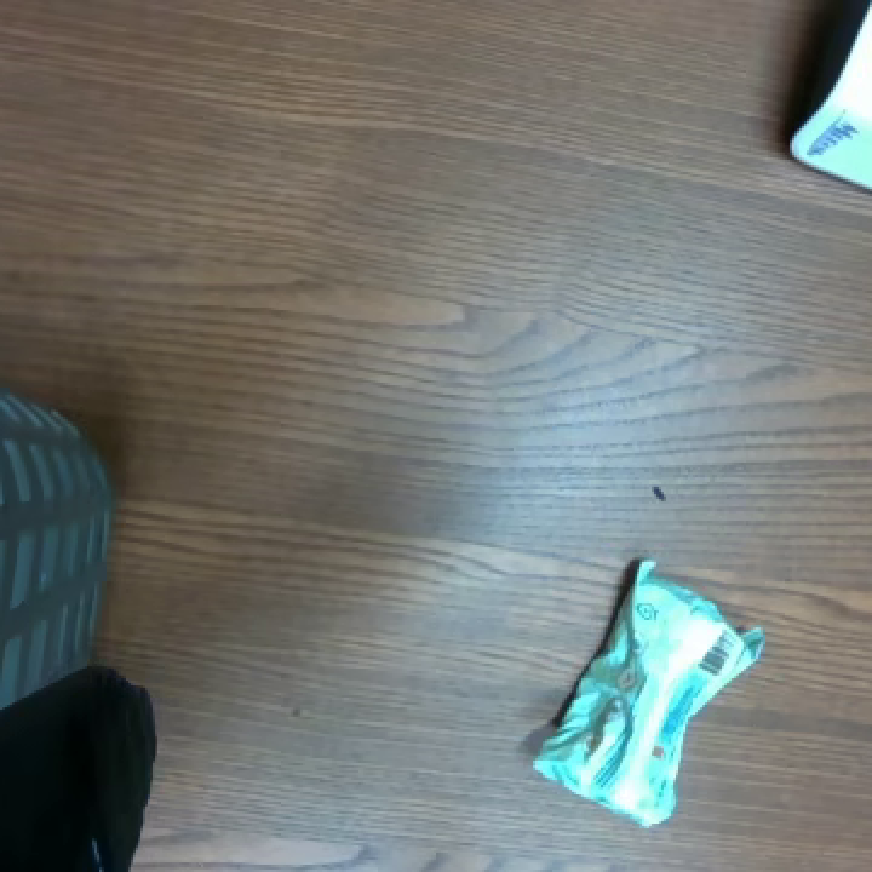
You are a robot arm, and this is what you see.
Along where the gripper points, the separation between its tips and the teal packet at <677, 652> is 9in.
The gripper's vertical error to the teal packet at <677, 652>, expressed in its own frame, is 8in down.
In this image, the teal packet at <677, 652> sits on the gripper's right.
